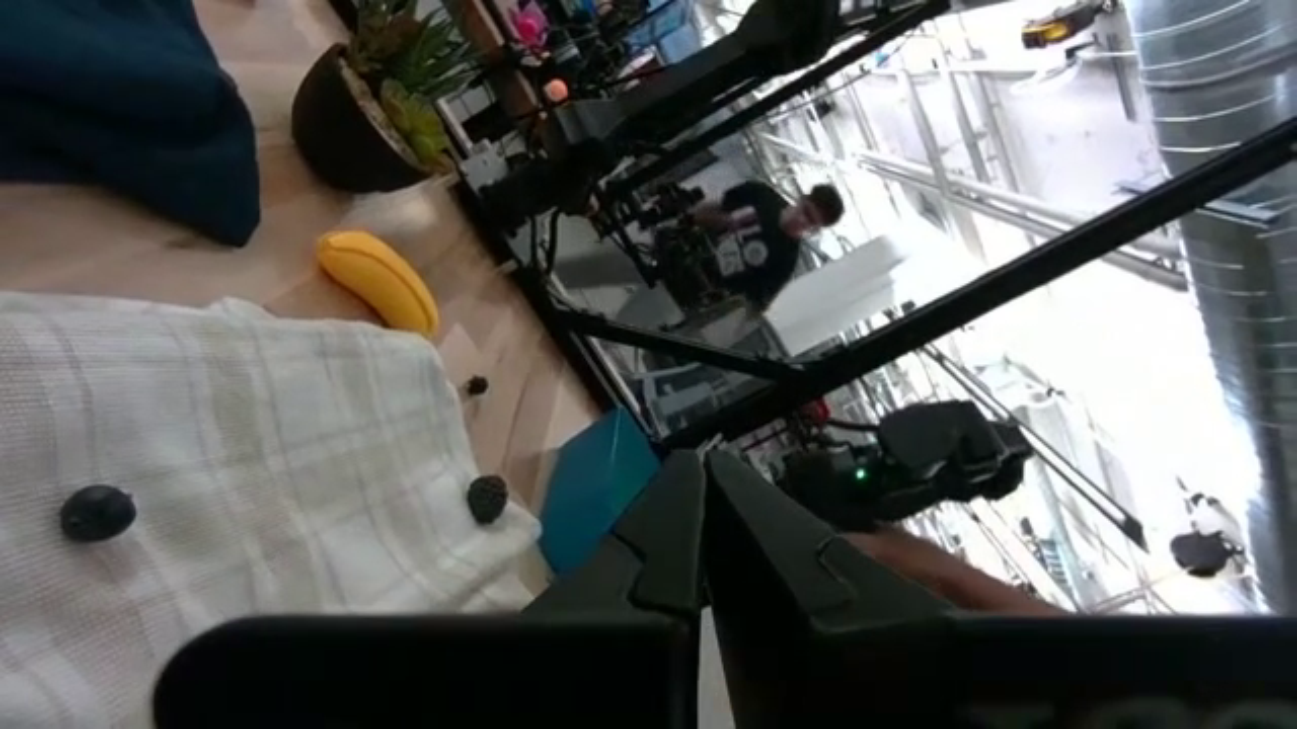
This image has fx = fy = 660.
true width of the banana located at (361, 264): 3.6 centimetres.
longest extent of the banana located at (361, 264): 8.6 centimetres.
true distance the small dark berry located at (96, 515) to the banana located at (361, 264): 25.6 centimetres.
closest to lens, the small potted plant located at (371, 140) or the small dark berry located at (96, 515): The small dark berry.
